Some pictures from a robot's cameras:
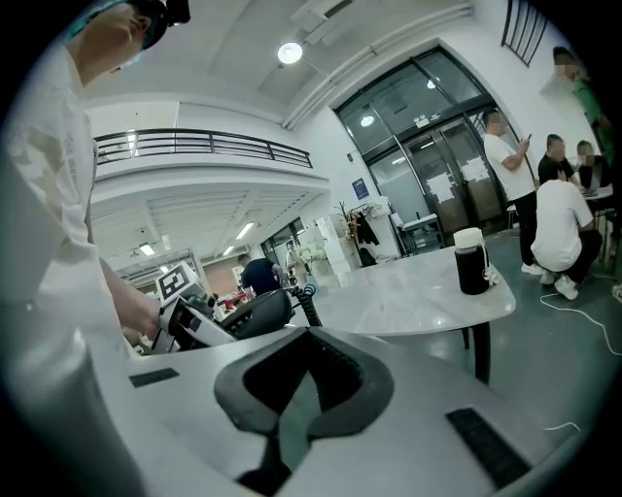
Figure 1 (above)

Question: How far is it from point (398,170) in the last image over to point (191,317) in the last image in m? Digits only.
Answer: 3.85

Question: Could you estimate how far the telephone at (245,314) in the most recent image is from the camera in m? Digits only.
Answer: 0.21

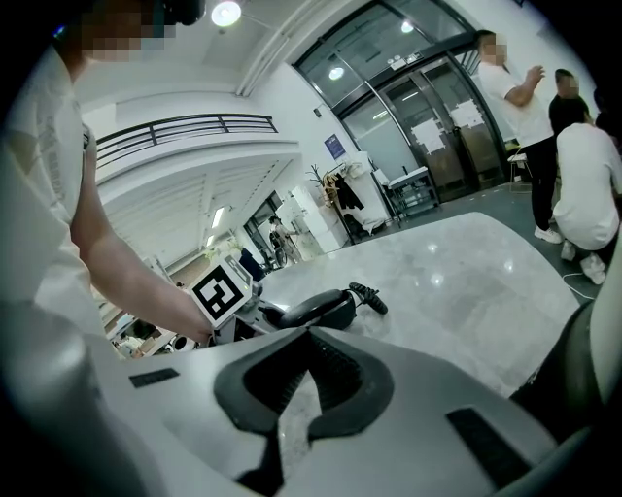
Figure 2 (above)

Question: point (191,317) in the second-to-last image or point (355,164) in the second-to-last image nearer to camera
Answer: point (191,317) in the second-to-last image

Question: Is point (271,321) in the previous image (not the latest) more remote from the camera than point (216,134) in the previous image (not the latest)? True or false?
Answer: False

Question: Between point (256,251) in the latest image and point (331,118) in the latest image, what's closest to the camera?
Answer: point (331,118) in the latest image

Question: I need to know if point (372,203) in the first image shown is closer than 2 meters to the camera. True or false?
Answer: False

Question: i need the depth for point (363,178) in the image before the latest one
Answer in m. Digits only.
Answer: 3.01

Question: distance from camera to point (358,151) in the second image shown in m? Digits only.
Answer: 2.48

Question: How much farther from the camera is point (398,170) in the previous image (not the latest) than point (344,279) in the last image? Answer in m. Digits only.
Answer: 2.35

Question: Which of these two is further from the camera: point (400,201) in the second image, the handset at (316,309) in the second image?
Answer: point (400,201) in the second image

